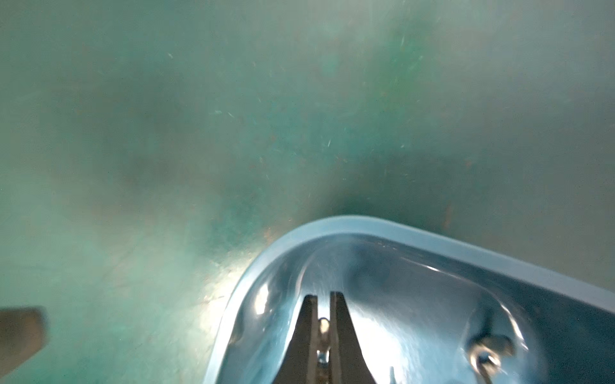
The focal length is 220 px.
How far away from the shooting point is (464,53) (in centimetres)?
14.9

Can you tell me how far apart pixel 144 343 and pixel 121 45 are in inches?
8.60

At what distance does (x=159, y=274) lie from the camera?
0.507 ft

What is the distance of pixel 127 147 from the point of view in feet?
0.550

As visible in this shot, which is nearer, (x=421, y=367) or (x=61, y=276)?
(x=421, y=367)

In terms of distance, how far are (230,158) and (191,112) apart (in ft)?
0.157

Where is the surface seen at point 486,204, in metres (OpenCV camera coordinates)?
(0.112, 0.008, 0.135)

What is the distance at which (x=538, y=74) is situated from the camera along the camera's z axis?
14.2cm

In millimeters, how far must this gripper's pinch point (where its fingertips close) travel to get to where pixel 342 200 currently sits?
71

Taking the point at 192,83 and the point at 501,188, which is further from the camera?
the point at 192,83

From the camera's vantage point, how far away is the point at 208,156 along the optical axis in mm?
160

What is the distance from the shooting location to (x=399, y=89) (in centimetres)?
15.1

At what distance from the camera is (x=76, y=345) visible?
156mm

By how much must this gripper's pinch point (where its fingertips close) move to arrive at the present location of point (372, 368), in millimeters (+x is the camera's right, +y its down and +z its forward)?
(39, 51, 37)

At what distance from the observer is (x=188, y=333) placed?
0.490 ft

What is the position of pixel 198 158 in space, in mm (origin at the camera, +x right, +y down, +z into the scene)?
(-81, -22, 160)

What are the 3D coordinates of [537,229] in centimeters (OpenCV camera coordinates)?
(13.9, 2.2, 13.0)

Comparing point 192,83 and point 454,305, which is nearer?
point 454,305

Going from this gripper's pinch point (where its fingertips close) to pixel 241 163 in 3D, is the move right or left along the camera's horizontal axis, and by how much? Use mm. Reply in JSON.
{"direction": "left", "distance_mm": 49}

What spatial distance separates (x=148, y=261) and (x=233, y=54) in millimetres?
157

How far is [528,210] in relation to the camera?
13.2cm

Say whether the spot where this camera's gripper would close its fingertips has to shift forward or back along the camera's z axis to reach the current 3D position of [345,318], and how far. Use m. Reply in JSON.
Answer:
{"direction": "back", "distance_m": 0.020}

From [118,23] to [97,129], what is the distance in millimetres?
86

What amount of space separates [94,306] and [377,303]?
7.93 inches

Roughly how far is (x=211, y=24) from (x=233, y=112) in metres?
0.072
